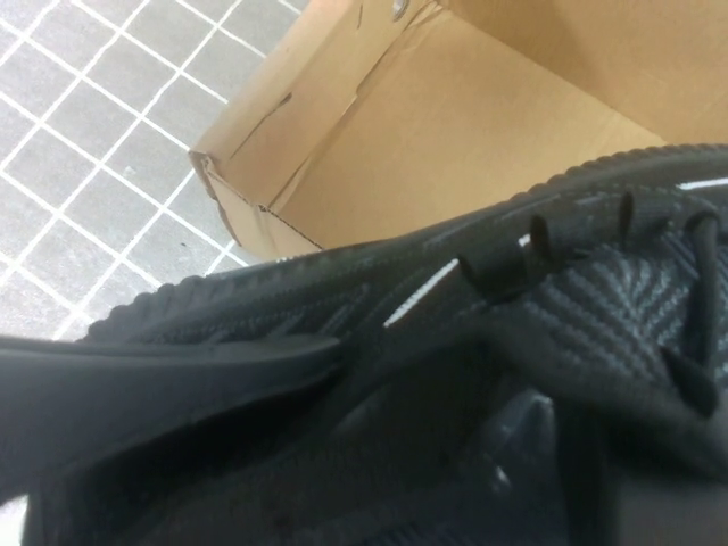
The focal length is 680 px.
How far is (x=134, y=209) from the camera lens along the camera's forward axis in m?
0.416

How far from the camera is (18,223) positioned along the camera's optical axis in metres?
0.414

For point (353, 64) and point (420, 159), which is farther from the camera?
point (420, 159)

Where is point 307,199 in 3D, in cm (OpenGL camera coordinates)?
(-2.8, 4.9, -41.0)

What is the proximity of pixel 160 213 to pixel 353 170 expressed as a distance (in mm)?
119

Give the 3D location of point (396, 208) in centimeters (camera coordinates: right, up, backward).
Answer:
(2.5, 4.4, -40.8)

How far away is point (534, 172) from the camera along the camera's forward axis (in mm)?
411

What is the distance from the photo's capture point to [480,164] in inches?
16.26

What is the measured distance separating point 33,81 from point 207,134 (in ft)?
0.693

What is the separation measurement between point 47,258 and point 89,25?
157mm

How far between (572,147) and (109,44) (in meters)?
0.298

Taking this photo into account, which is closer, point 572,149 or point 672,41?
point 672,41

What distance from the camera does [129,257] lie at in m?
0.409

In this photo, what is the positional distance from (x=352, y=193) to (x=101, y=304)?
161 mm

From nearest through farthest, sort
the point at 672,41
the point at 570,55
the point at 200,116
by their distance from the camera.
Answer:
the point at 672,41
the point at 570,55
the point at 200,116

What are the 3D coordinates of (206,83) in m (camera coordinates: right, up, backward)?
(-0.094, 0.126, -0.437)

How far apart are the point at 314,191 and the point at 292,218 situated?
0.070 ft

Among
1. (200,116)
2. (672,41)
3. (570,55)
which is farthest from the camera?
(200,116)

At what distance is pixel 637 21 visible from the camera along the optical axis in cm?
34.6

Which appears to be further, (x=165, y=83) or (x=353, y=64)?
(x=165, y=83)

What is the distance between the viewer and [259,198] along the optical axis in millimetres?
379

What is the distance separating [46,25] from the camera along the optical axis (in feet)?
1.464

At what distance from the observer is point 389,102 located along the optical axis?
0.423 meters
